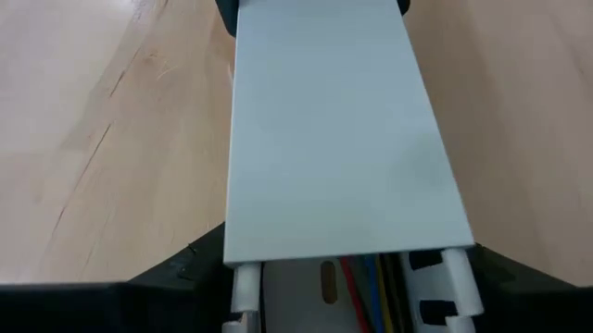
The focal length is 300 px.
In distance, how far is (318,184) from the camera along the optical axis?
0.237ft

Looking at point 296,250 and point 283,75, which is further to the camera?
point 283,75

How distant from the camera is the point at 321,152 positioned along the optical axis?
0.08 metres

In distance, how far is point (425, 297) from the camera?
0.259 ft

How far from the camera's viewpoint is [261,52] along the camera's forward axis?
0.298 ft

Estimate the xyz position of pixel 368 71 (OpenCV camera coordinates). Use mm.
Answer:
(20, -28, 86)

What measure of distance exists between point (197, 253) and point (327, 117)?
0.05 m

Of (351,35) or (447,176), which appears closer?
(447,176)

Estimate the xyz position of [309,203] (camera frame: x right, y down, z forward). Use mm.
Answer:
(3, 8, 70)

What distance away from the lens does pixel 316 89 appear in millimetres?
84

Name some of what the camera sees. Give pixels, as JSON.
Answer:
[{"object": "coloured cables", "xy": [369, 287]}]

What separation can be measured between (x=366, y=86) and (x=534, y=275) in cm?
5.9

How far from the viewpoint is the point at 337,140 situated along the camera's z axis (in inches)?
3.03

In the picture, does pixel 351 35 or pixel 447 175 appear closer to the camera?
pixel 447 175

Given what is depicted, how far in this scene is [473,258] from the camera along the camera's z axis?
69 mm

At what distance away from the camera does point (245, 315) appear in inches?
2.52

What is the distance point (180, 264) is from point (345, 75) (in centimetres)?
6.5

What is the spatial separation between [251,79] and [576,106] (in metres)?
0.15
